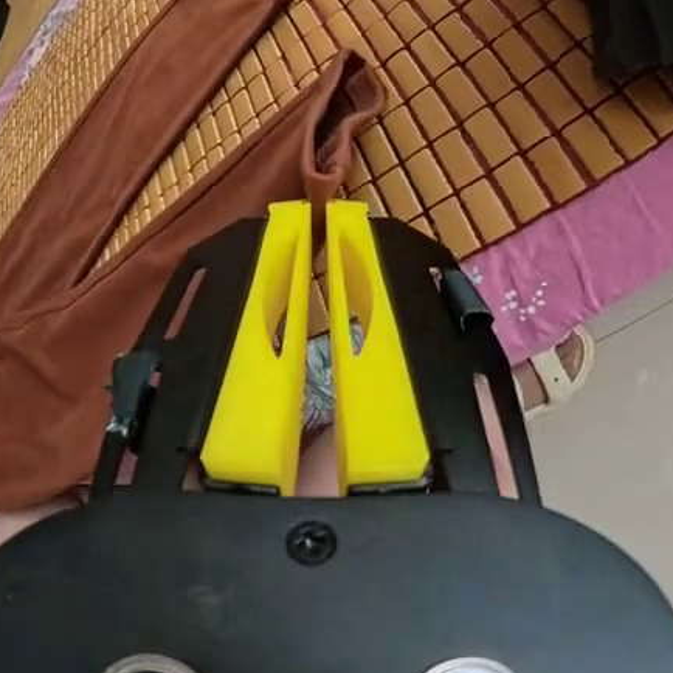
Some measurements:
Judging by depth only, is the spot at pixel (239, 96) nearer to the viewer than the spot at pixel (86, 385)? Return JSON.

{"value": true}

The spot at pixel (89, 354) is how far from the camera in cm? Return JSON.

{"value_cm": 45.2}

What's the camera depth reading for the spot at pixel (537, 101) in cm? Return JSON.

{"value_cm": 21.5}

Let me know the depth of the spot at pixel (132, 19). I need it in cm. Return JSON.

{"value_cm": 45.9}

